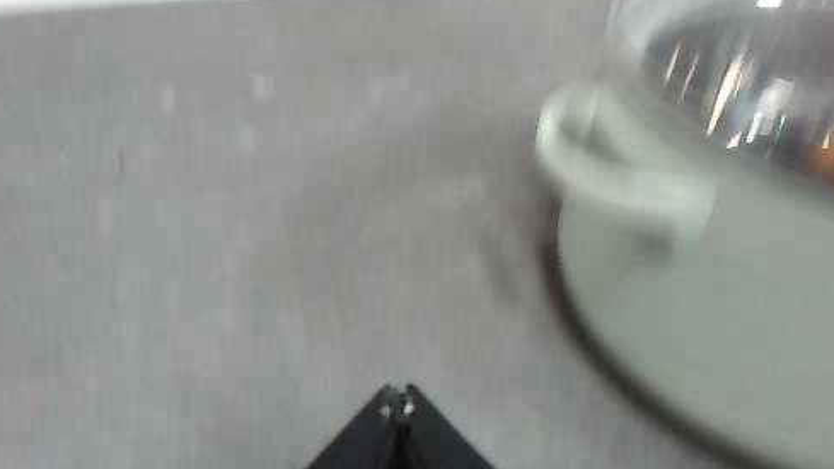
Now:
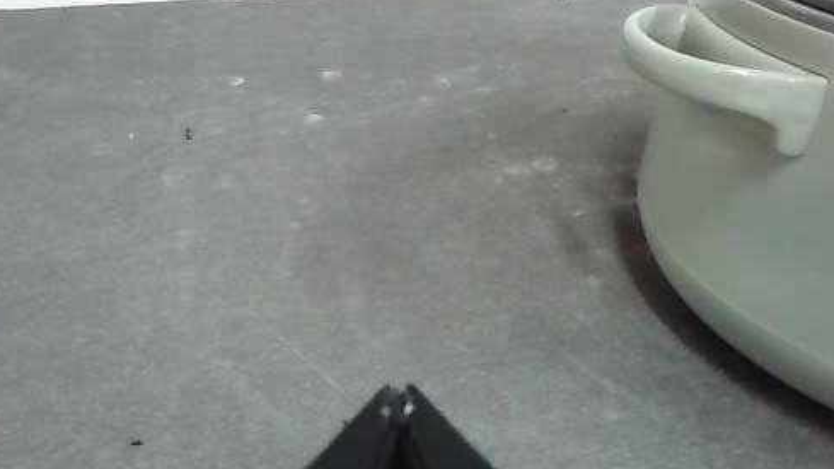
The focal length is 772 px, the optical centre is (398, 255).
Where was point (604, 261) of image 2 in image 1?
[530, 292]
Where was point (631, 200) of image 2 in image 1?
[554, 225]
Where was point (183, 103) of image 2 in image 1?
[114, 121]
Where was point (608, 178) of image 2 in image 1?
[533, 200]
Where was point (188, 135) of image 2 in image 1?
[121, 159]
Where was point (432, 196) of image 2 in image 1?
[367, 225]
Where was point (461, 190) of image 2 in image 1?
[394, 217]
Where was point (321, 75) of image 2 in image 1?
[253, 89]
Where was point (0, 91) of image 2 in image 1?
out of view
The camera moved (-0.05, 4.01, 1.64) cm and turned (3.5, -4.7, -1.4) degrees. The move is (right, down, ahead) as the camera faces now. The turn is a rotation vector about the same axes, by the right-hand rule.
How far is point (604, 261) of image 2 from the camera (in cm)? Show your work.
In image 1: (530, 292)
Lens distortion: small
Corrected for the turn = (530, 292) rotated by (-3.5, 4.7, 1.4) degrees = (596, 345)
Shift in y = 345 − 261 = 84 px
Pixels from centre = 345 − 255 = 90 px
Depth = (focal length × move down − pixels from centre × move ahead) ÷ shift = (772 × 4.01 − 90 × 1.64) ÷ 84 = (3095.72 − 147.6) ÷ 84 = 2948.12 ÷ 84 = 35.1 cm
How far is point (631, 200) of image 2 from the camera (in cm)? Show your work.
In image 1: (554, 225)
Lens distortion: small
Corrected for the turn = (554, 225) rotated by (-3.5, 4.7, 1.4) degrees = (621, 277)
Shift in y = 277 − 200 = 77 px
Pixels from centre = 277 − 255 = 22 px
Depth = (focal length × move down − pixels from centre × move ahead) ÷ shift = (772 × 4.01 − 22 × 1.64) ÷ 77 = (3095.72 − 36.08) ÷ 77 = 3059.64 ÷ 77 = 39.7 cm
